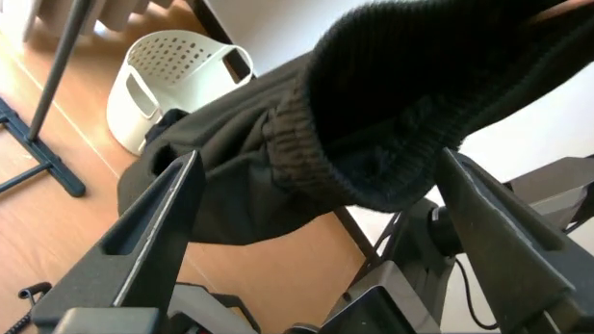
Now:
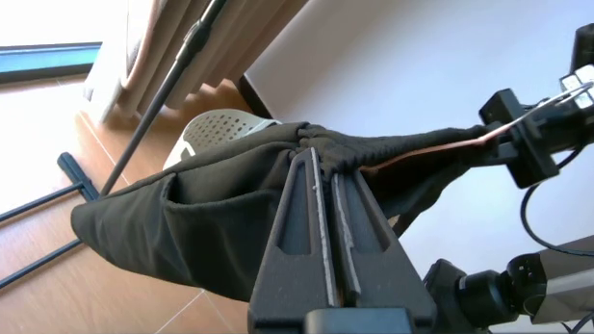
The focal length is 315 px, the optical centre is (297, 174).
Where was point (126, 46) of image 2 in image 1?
out of view
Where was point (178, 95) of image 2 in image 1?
[117, 12]
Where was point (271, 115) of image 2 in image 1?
[230, 40]
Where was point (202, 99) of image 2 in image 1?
[150, 21]
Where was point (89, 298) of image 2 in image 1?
[33, 244]
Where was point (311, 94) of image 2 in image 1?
[276, 18]
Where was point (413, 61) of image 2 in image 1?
out of view
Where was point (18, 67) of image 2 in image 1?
out of view
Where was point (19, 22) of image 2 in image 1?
out of view
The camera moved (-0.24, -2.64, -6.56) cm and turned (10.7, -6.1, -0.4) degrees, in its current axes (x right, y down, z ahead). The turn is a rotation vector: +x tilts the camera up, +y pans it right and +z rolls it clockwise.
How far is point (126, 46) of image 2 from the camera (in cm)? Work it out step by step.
Same point in image 1: out of view, so can't triangulate
Depth ≈ 94.6 cm
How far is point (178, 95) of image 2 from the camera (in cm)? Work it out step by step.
Same point in image 1: (117, 12)
Lens distortion: small
Without the rotation = (117, 12) rotated by (-10.7, 6.1, 0.4) degrees = (171, 86)
Disparity in y = 86 − 95 = -9 px, too small to triangulate
Depth ≈ 132.7 cm
